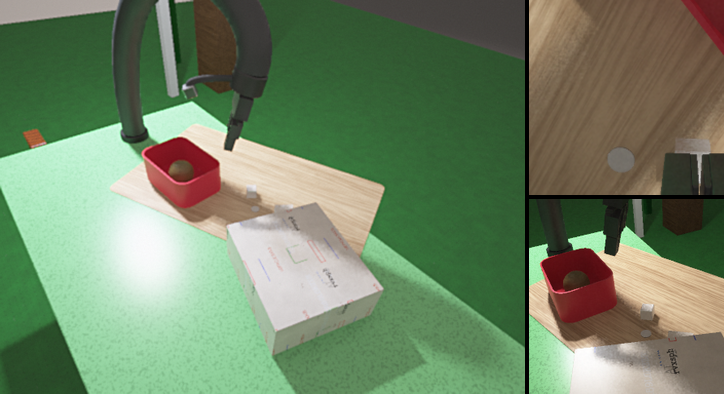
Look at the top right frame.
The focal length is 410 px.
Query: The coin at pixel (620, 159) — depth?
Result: 12.8 inches
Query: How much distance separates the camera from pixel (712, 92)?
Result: 11.8 inches
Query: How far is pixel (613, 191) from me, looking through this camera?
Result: 13.2 inches
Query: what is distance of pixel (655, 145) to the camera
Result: 12.6 inches
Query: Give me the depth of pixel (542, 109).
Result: 12.7 inches
